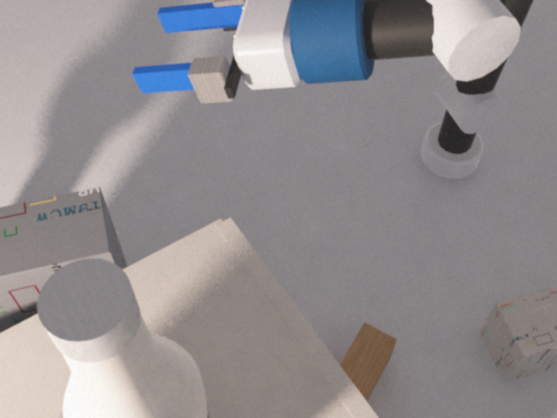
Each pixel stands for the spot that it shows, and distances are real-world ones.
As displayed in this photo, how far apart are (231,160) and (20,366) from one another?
483mm

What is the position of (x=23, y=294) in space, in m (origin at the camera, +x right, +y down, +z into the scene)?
(-0.181, 0.061, 0.487)

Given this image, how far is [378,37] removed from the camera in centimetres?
49.3

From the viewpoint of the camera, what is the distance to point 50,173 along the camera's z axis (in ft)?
2.873

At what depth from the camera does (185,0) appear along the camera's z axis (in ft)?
3.524

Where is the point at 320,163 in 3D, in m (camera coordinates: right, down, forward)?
(0.056, -0.060, 0.889)

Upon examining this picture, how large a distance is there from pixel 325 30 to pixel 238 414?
0.273 meters

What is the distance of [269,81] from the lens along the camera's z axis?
52.2 cm

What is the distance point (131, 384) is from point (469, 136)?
0.666m

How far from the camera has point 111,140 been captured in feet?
2.979

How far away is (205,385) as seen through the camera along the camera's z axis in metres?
0.442

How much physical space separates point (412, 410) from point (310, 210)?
0.273 m

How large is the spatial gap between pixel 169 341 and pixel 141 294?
19.1 centimetres

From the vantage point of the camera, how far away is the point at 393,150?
0.902 metres

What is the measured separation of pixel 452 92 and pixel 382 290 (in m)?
0.246

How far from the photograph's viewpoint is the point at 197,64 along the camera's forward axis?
1.691 feet

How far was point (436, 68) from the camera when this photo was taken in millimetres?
993

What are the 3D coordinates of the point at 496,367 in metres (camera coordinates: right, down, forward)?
(0.237, 0.172, 0.726)
